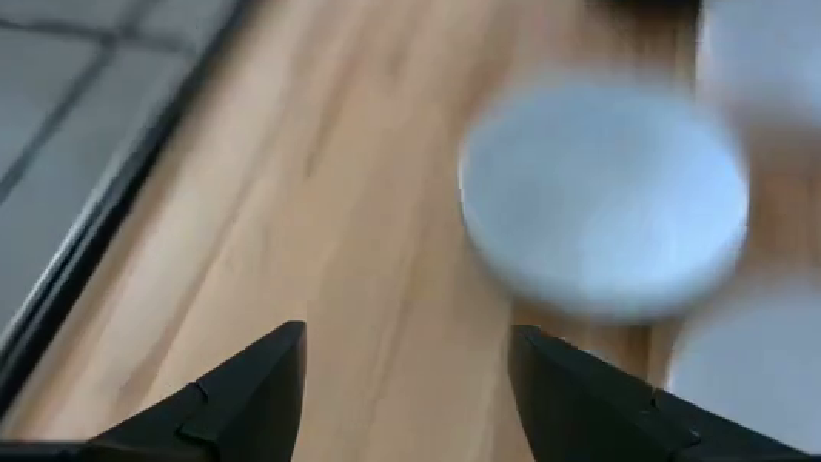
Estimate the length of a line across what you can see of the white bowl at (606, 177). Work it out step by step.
Physical size ≈ 16.4 cm
Edge pixels: (461, 199), (747, 199)
Apparent size = 747 - 461 = 286 px
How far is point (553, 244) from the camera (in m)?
0.313
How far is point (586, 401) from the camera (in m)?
0.076
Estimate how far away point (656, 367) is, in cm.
29.9
